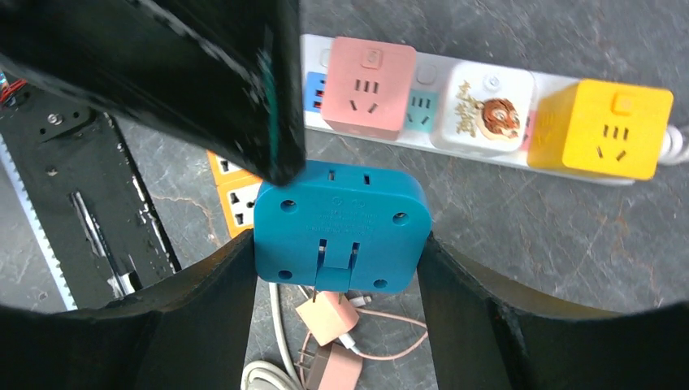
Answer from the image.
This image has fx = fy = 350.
Input: Now determine: the long white power strip at (436, 64) or the blue slab-shaped plug adapter at (343, 223), which is farther from the camera?
Output: It's the long white power strip.
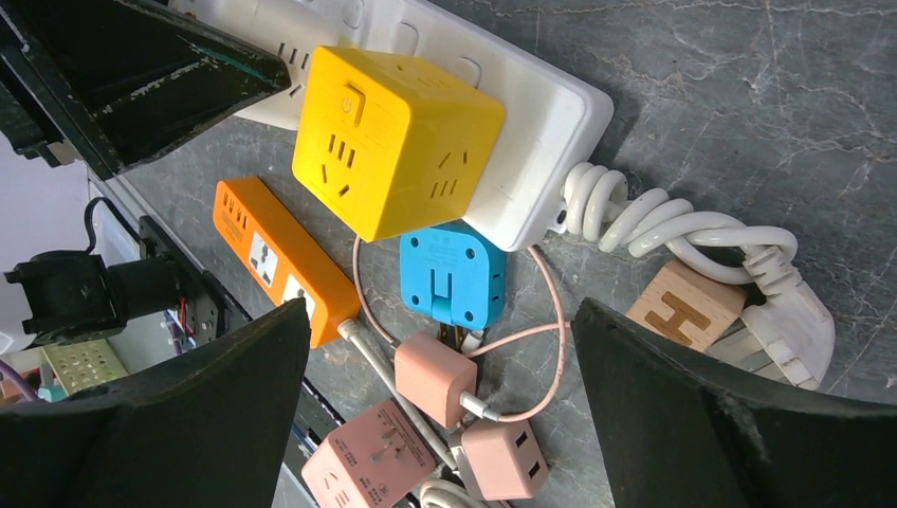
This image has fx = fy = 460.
Input: Now determine: the blue adapter at (450, 259) or the yellow cube adapter at (400, 126), which is farther from the camera?
Output: It's the blue adapter.
